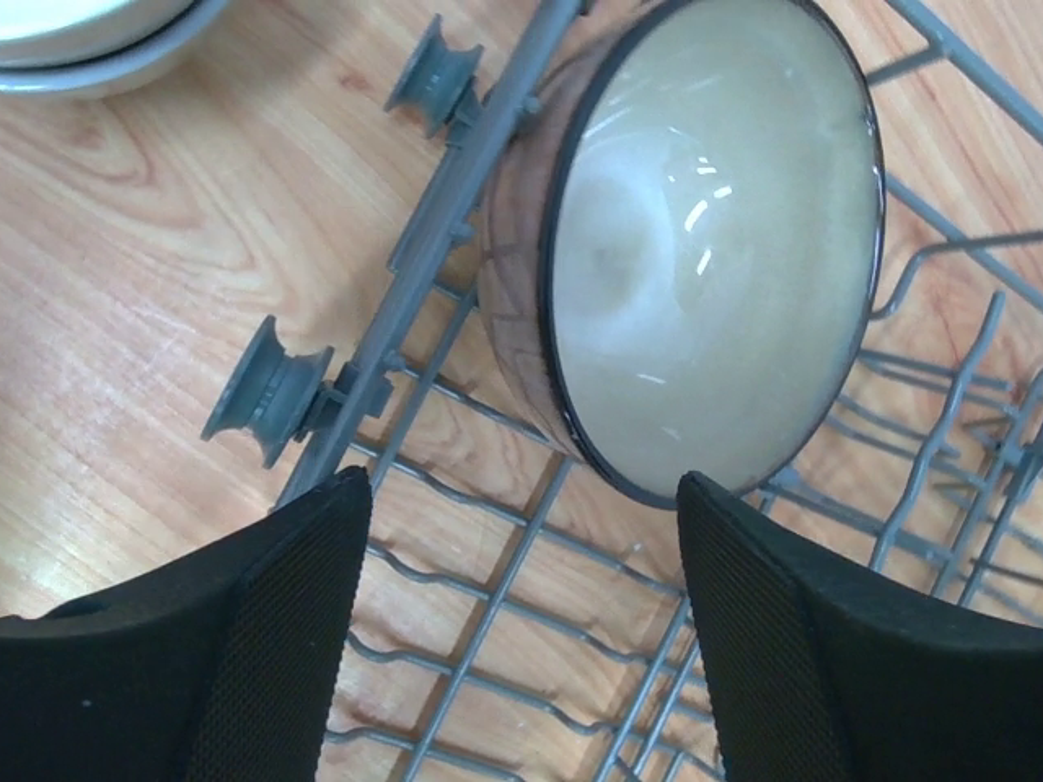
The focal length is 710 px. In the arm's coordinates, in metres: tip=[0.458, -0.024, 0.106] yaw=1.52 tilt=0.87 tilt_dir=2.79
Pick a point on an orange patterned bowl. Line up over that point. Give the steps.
Orange patterned bowl: at (737, 243)
Going straight down, the gripper lands at: (431, 438)
Offset right in the image ≈ 0.083 m
Offset up in the image ≈ 0.062 m
Image right, in the arm's axes = (cos(yaw), sin(yaw)) = (cos(1.52), sin(1.52)) = (0.051, 0.999)
Image up, in the arm's axes = (-sin(yaw), cos(yaw)) = (-0.999, 0.051)
Move = offset right × image right + offset up × image up = 0.083 × (0.051, 0.999) + 0.062 × (-0.999, 0.051) = (-0.058, 0.086) m
Goal = tip + move = (0.458, -0.024) + (-0.058, 0.086) = (0.400, 0.062) m
Distance to move = √((-0.058)² + 0.086²) = 0.104 m
Lined up before moving (within 0.02 m)? 0.104 ≥ 0.02, so no
